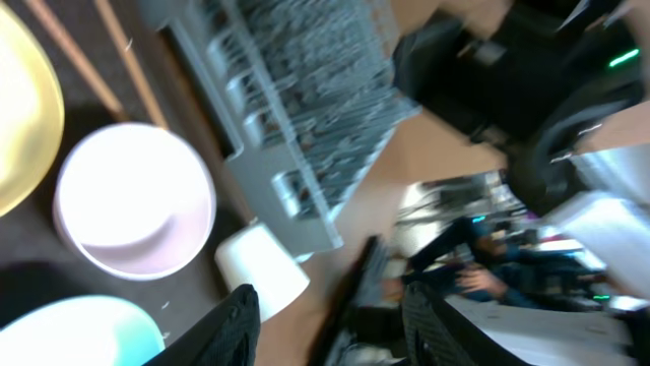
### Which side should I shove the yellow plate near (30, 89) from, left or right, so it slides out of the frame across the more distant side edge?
Left

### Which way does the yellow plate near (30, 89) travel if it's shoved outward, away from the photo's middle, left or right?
Left

